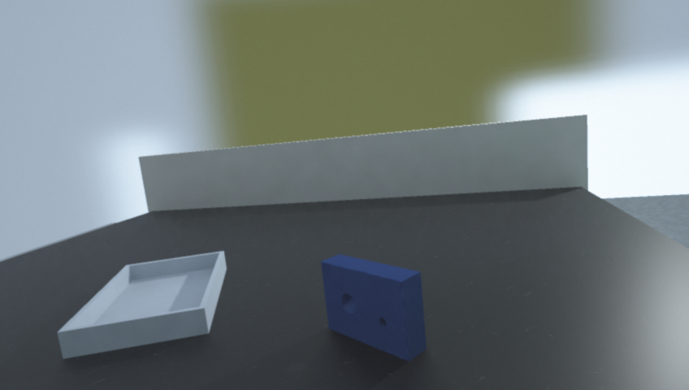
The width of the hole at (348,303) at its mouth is 0.6 in.
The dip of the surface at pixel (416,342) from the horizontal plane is 90 deg.
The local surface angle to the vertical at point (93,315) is 1 deg.
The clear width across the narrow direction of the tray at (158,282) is 4.3 in.
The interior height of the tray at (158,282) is 0.8 in.
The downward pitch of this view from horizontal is 9 deg.
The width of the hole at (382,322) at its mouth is 0.3 in.
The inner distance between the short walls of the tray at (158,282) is 6.9 in.
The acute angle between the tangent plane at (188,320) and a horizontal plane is 90 deg.
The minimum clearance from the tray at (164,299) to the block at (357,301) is 4.3 in.
